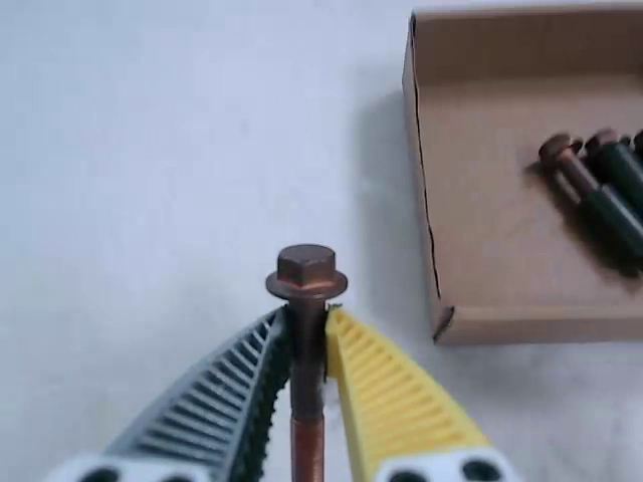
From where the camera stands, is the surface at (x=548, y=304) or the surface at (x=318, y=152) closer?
the surface at (x=548, y=304)
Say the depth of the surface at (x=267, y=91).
27.1 cm
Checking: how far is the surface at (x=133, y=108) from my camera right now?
27.0 cm
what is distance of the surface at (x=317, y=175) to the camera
24.3 cm
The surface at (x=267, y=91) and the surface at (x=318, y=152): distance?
5.5 cm
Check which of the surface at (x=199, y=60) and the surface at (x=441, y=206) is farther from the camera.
the surface at (x=199, y=60)
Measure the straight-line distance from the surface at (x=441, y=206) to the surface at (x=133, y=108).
18.7 cm
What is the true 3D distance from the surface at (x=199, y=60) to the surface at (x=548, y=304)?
24.1 cm
